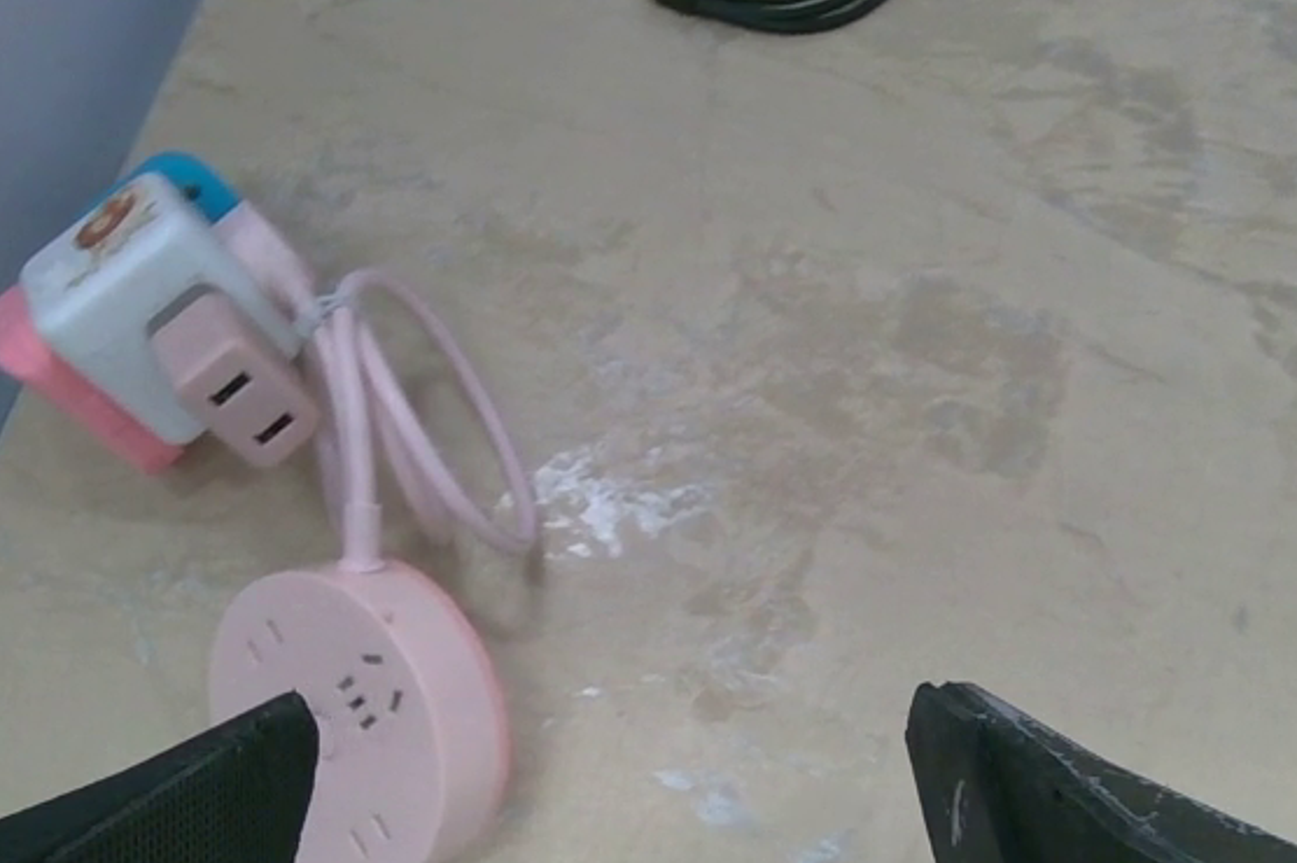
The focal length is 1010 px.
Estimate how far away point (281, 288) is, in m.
0.313
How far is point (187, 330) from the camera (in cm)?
28.1
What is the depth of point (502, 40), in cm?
43.7
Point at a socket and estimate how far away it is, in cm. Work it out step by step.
Location: (355, 640)
Edges: (289, 572), (444, 861)
Apparent size = sqrt((444 - 289)^2 + (861 - 572)^2) = 328 px
Actual size: about 9.3 cm
Distance = focal length * actual size / apparent size = 1010 * 9.3 / 328 = 28.6 cm
